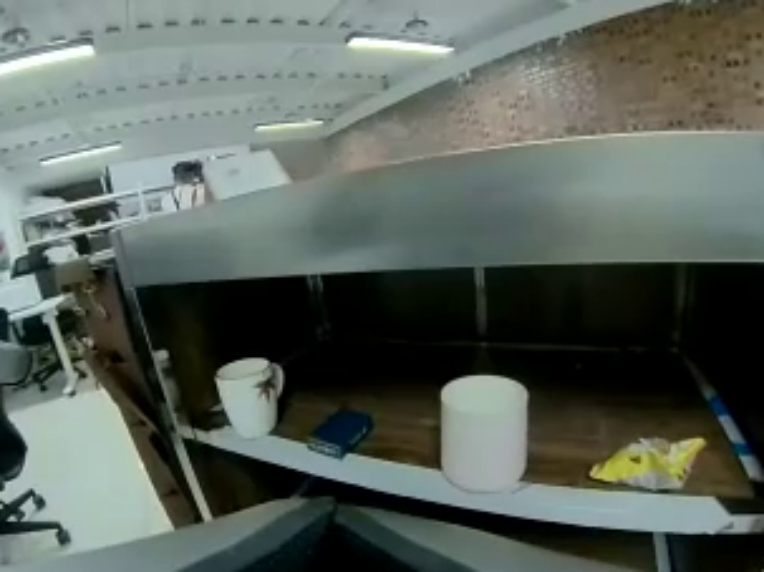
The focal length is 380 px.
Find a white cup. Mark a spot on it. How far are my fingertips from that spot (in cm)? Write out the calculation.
Where the fingertips would meet: at (317, 495), depth ~ 10.7 cm
White cup: at (482, 409), depth ~ 32.7 cm
Forward = object depth - fingertip depth = 32.7 - 10.7 = 22.0 cm
Right of the fingertips ~ 13.6 cm
Down from the fingertips ~ 3.1 cm
Total distance = sqrt(forward**2 + right**2 + down**2) = sqrt(22.0**2 + 13.6**2 + 3.1**2) = 26.0 cm
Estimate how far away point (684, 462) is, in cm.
25.9
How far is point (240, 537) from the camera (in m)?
0.08
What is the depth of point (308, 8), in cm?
286.3
